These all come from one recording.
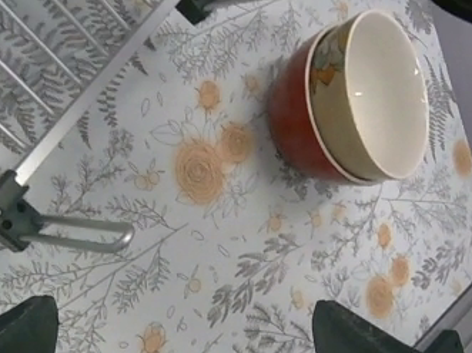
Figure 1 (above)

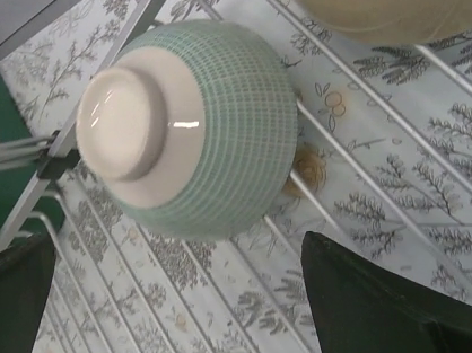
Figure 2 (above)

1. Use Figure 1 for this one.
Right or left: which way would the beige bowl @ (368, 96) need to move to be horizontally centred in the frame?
Left.
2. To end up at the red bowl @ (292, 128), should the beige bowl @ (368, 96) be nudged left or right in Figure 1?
Left.
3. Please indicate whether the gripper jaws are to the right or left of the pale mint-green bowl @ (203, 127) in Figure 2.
Left.
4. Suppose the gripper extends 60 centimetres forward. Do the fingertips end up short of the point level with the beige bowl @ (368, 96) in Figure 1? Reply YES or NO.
NO.
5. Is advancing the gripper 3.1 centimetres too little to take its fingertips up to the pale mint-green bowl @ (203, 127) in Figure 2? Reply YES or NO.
YES.
